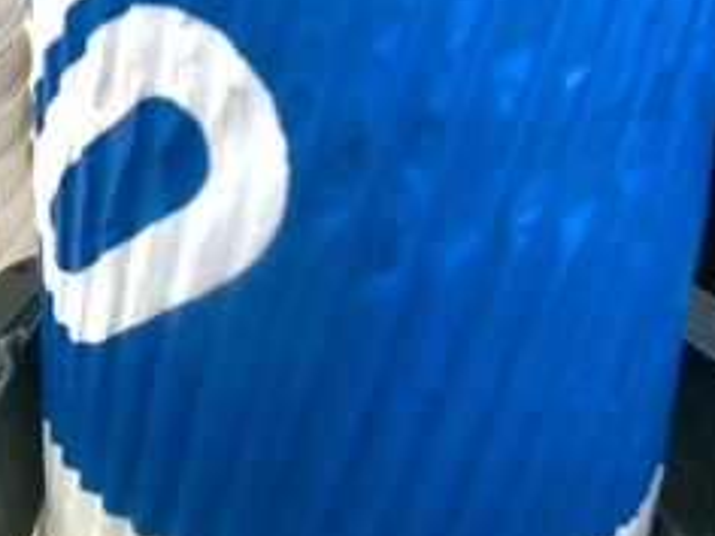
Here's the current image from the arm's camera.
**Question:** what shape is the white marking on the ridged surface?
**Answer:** a rounded loop, like a letter d or o

**Question:** Tell me which of the surface at (707, 525) and the spot seen at (380, 228) is more distant from the lens.
**Answer:** surface at (707, 525)

**Question:** What distance is there between the surface at (631, 168) and the spot seen at (380, 228) (inches)? Leave out the unit.
**Answer:** 0.8

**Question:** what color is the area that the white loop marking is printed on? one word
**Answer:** blue

**Question:** I need to know which of the surface at (631, 168) and the surface at (692, 531) is farther from the camera.
**Answer:** surface at (692, 531)

**Question:** Less than 1.1 inches from the camera: is that where the surface at (168, 289) is? (Y/N)
**Answer:** N

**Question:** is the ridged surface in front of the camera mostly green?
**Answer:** no, it isn't

